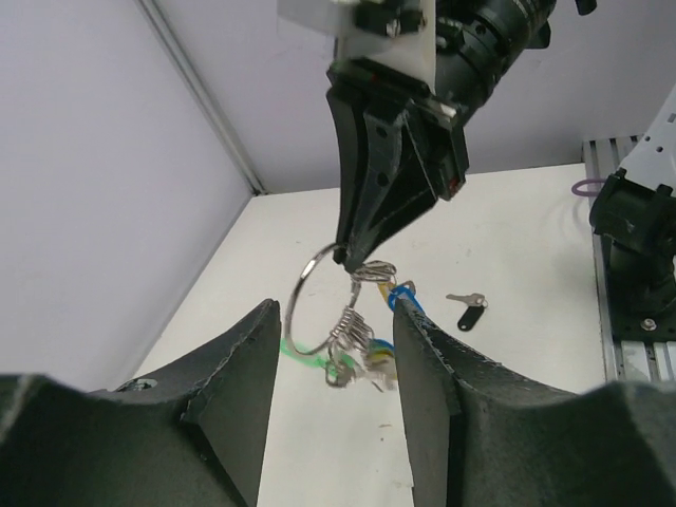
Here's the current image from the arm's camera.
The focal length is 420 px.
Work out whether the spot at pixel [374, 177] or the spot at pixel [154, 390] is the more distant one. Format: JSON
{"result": "spot at pixel [374, 177]"}
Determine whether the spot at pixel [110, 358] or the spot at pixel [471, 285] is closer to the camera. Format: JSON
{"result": "spot at pixel [471, 285]"}
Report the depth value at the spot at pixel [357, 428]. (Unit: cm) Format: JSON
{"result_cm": 50.8}
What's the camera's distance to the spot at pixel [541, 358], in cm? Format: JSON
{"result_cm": 48.5}
